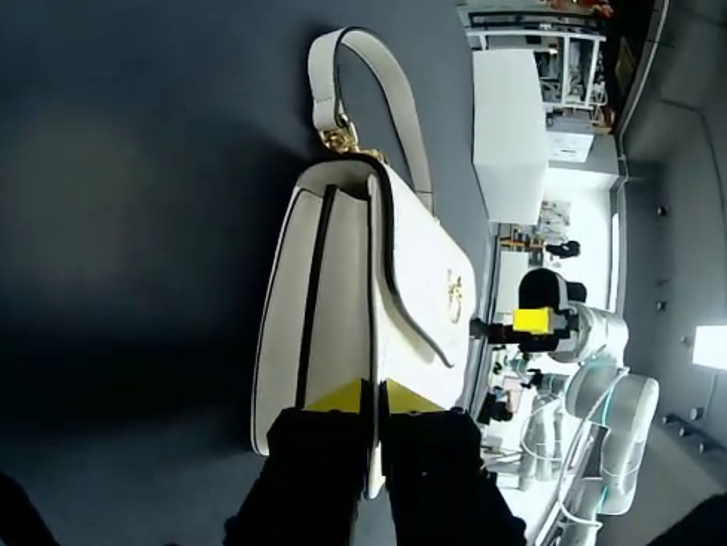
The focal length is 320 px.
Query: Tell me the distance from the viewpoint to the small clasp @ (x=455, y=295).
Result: approximately 18.7 cm
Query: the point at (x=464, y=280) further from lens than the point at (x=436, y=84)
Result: no
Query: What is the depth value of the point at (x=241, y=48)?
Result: approximately 9.7 cm
